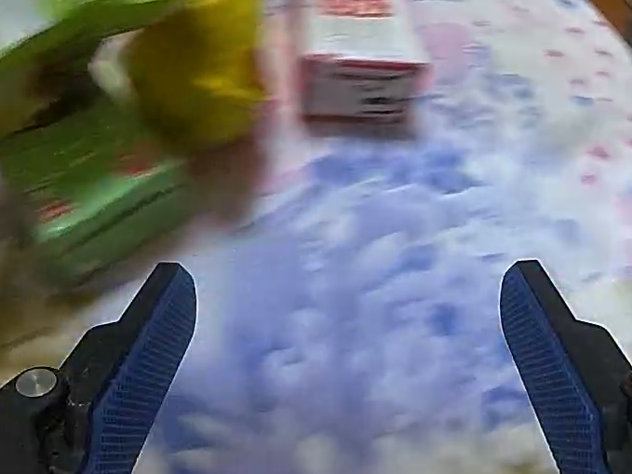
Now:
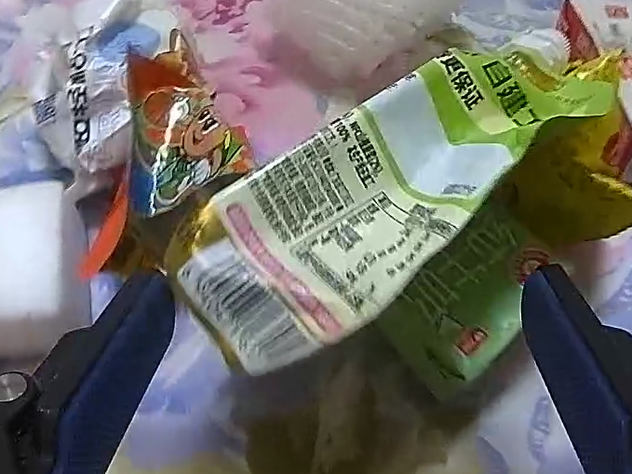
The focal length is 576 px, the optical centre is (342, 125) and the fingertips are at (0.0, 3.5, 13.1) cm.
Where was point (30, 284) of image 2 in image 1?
out of view
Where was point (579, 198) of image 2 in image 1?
[193, 103]
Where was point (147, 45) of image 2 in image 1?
out of view
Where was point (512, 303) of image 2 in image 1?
[103, 188]
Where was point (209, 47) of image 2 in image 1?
out of view
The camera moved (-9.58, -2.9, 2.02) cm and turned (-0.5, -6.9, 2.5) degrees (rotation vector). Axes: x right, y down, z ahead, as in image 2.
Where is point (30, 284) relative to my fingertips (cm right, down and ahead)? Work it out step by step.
Same point in image 1: out of view, so can't triangulate
Depth ≈ 14.1 cm
Right of the camera ≈ -8.8 cm
Down from the camera ≈ 4.5 cm
Offset = (right, down, depth) - fingertips = (-8.8, 4.5, 14.1) - (0.0, 3.5, 13.1) = (-8.8, 1.0, 1.0) cm
Would closing now pinch that exact spot? no
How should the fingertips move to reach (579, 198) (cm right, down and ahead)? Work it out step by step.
Same point in image 1: (193, 103)
Lens distortion: noticeable, but triangulation still works here
Corrected for the turn = (193, 103) rotated by (0.5, 6.9, -2.5) degrees = (264, 103)
Parallax in x = 264 - 579 = -315 px
Pixels from centre = 264 - 342 = -78 px
Depth = (focal length · move right - pixels from centre · move ahead) / parallax = (576 · (-9.58) - (-78) · 2.02) / (-315) = (-5518.08 - (-157.56)) / (-315) = -5360.52 / (-315) = 17.0 cm
Right of the camera ≈ 7.5 cm
Down from the camera ≈ 2.3 cm
Offset = (right, down, depth) - fingertips = (7.5, 2.3, 17.0) - (0.0, 3.5, 13.1) = (7.5, -1.2, 3.9) cm
Would closing now pinch that exact spot? no
